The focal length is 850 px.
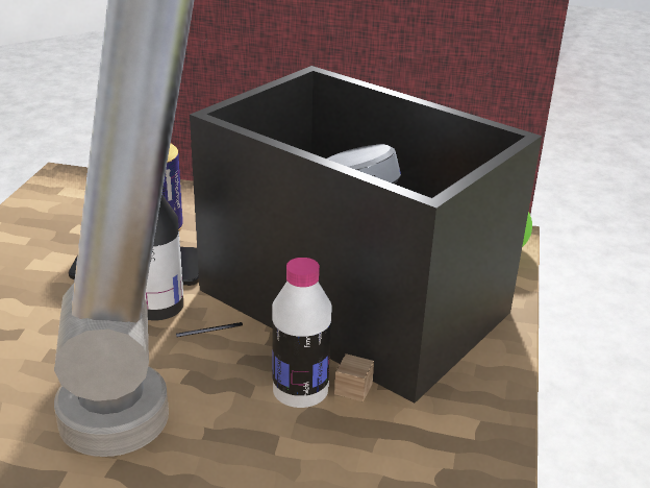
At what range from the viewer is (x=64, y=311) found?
0.750 metres

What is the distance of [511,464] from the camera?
77.5 cm

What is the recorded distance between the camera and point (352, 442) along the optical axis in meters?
0.792

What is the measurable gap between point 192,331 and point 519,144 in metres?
0.395

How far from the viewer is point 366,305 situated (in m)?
0.829

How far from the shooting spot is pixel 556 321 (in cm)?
239.9

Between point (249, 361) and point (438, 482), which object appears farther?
point (249, 361)

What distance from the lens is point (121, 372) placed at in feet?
2.390

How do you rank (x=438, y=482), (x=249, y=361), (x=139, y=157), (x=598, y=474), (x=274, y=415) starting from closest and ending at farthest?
(x=139, y=157) → (x=438, y=482) → (x=274, y=415) → (x=249, y=361) → (x=598, y=474)

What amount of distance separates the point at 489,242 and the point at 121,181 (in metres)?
0.378

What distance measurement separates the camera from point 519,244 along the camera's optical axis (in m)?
0.920

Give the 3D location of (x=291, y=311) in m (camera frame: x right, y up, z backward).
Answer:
(-0.031, -0.061, -0.779)

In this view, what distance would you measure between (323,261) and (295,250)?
0.036 m

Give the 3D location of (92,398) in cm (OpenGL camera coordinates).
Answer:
(-20.1, -13.4, -73.7)

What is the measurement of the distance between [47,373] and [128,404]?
0.139 meters

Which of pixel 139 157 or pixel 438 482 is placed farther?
pixel 438 482

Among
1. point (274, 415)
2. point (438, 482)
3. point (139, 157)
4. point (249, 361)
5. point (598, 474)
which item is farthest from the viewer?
point (598, 474)

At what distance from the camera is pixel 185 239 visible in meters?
1.093

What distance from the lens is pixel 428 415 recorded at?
0.827 meters

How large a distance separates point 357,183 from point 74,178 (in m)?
0.599

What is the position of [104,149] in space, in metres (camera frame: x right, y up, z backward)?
(-0.166, 0.071, -0.642)

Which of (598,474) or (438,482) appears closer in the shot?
(438,482)

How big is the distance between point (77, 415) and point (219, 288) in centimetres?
25.3
